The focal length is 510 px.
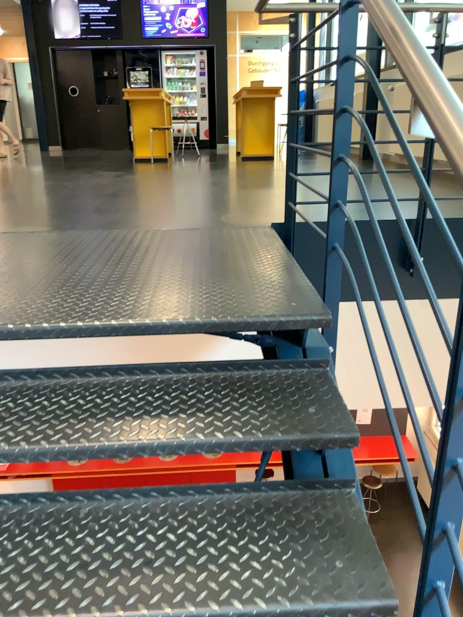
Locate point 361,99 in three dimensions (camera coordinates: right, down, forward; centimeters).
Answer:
(35, -53, 136)

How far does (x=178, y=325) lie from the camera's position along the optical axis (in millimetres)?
1363

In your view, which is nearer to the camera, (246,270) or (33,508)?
(33,508)

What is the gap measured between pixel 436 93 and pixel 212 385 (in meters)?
0.96

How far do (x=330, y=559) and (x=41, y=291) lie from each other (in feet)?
3.78

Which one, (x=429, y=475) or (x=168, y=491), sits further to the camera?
(x=168, y=491)

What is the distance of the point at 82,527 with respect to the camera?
3.72 feet

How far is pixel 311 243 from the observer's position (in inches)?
107

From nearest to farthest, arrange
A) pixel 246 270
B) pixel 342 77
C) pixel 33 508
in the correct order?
pixel 33 508 < pixel 342 77 < pixel 246 270

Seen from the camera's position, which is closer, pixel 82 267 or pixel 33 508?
pixel 33 508

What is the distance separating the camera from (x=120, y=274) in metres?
1.82

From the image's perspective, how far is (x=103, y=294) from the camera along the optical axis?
5.28ft

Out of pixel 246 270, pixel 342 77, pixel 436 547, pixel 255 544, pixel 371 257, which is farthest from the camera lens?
pixel 371 257

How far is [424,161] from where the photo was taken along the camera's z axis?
6.82ft

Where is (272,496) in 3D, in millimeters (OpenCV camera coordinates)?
(100, 463, 1222)

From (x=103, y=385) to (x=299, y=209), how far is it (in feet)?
6.46

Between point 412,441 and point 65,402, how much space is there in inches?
33.2

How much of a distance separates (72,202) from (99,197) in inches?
9.1

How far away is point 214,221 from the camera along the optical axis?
2.78m

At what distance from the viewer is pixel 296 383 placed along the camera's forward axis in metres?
1.40

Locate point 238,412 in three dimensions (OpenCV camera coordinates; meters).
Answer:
(0.02, 0.27, 1.27)

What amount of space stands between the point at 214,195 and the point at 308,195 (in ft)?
2.56

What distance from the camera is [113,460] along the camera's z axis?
1181 millimetres
